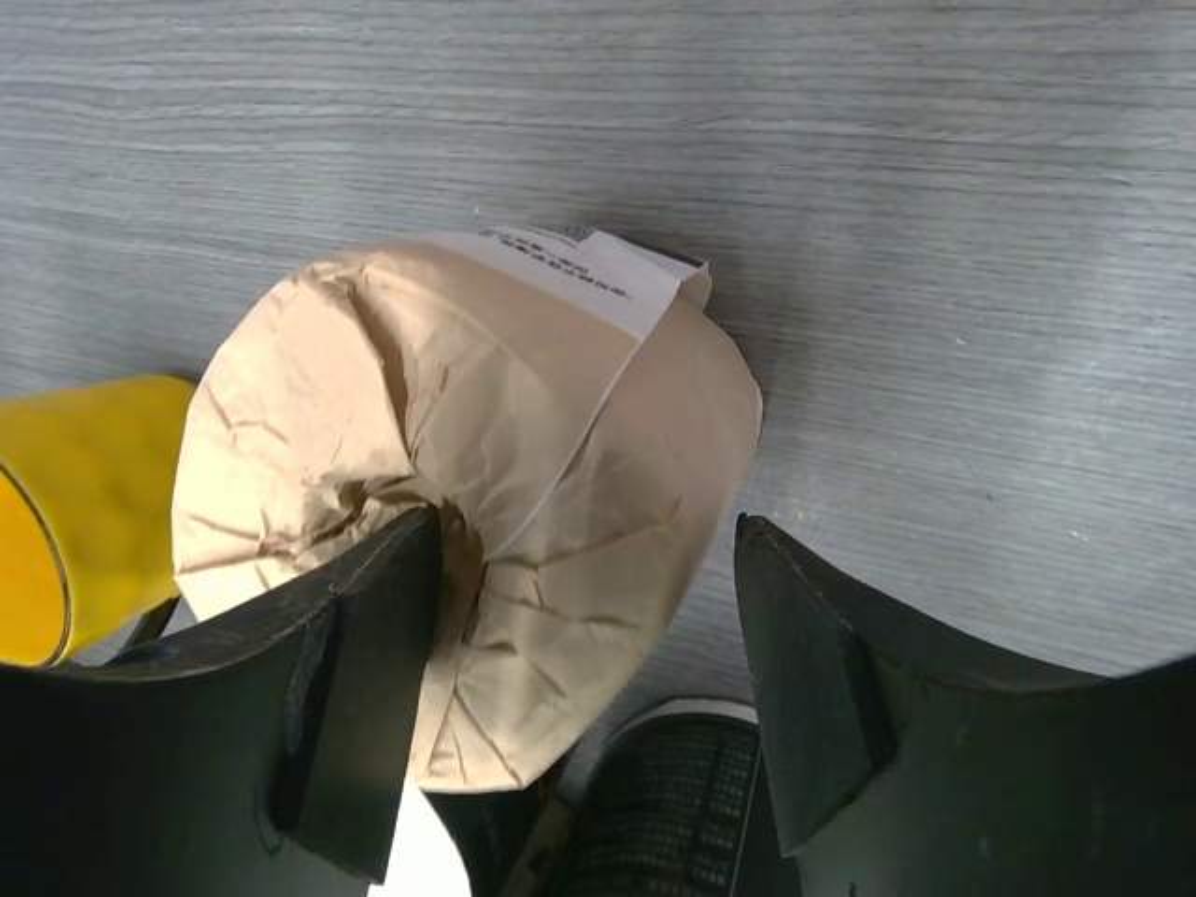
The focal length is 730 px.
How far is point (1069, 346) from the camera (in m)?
0.19
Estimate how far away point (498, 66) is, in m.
0.21
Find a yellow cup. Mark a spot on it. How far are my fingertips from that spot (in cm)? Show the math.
Where the fingertips would meet: pixel (586, 536), depth ≈ 14.9 cm
Yellow cup: pixel (88, 456), depth ≈ 22.9 cm
Forward = object depth − fingertip depth = 22.9 − 14.9 = 8.0 cm
Right of the fingertips ≈ -15.9 cm
Down from the fingertips ≈ -1.5 cm
Distance = √(forward² + right² + down²) = √(8.0² + (-15.9)² + (-1.5)²) = 17.9 cm
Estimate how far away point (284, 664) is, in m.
0.08
